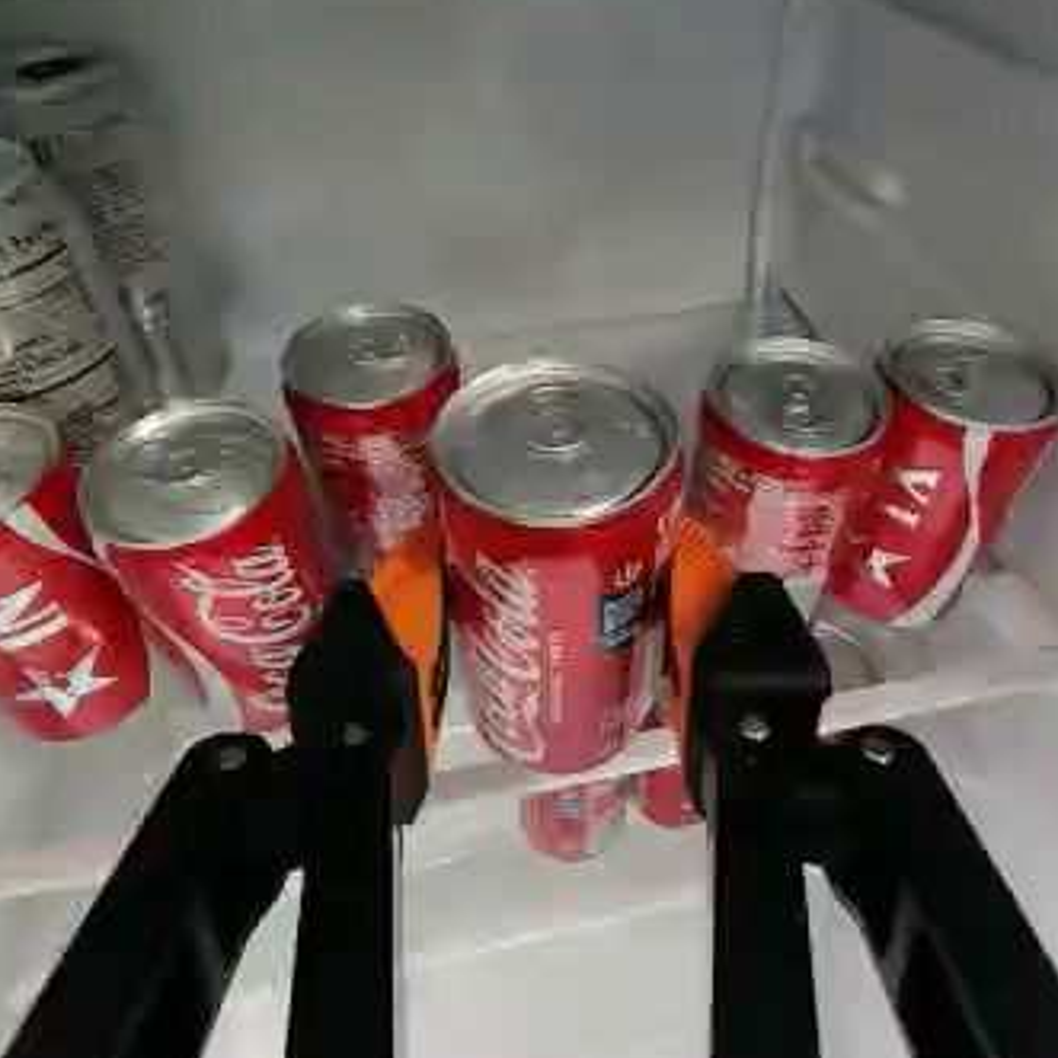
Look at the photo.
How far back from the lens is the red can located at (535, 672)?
roughly 17.7 cm
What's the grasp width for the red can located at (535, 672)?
roughly 4.6 cm
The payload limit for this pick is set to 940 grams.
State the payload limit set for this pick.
940 grams
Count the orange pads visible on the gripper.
There are two orange pads.
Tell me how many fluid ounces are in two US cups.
Two US cups contain 16 US fluid ounces.
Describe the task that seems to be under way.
A gripper is grasping a drink from a row on a shelf, either to take it out or put it in place.
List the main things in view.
Red soda cans, a black and orange gripper, a pale shelf, clear containers with printed labels
